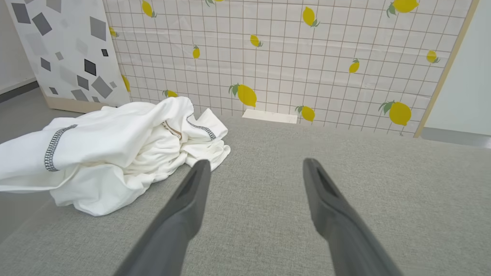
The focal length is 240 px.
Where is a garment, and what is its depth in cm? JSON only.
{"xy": [104, 150], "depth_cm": 24.3}
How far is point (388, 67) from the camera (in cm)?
77.9
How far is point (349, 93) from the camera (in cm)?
85.6
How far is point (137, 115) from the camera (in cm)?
27.6
